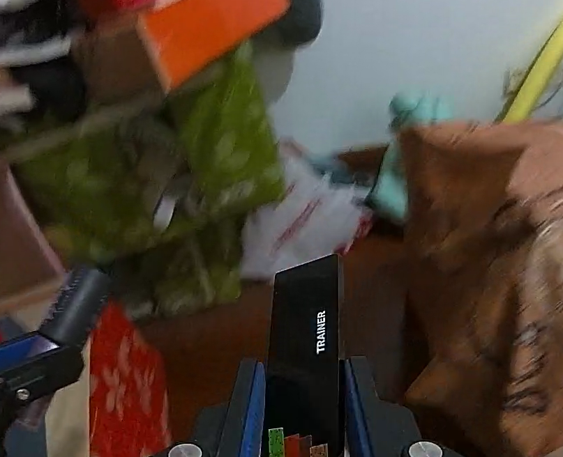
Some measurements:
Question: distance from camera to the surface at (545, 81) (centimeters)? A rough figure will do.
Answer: 104

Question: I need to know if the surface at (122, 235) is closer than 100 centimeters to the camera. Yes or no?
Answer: yes

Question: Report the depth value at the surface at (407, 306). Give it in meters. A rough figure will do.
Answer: 0.84

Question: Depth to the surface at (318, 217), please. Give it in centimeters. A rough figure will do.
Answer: 97

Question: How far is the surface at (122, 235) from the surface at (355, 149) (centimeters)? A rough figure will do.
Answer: 77

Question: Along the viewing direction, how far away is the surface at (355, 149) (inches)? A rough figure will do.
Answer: 49

